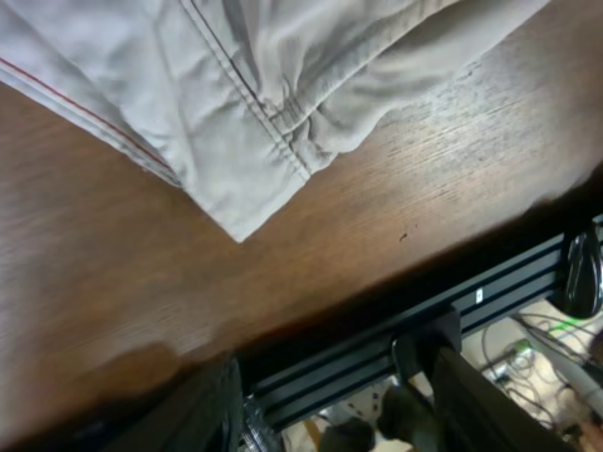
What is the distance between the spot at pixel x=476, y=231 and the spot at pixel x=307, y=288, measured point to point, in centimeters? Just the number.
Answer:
10.8
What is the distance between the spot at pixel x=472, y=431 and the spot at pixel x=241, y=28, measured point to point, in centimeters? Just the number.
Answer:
13.0
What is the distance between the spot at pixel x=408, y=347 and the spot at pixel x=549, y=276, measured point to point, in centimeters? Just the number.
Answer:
11.0
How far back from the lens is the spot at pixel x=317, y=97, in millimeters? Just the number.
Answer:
142
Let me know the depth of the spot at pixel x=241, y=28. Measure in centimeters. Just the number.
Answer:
13.5
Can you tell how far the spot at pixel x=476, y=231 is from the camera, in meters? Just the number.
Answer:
0.239
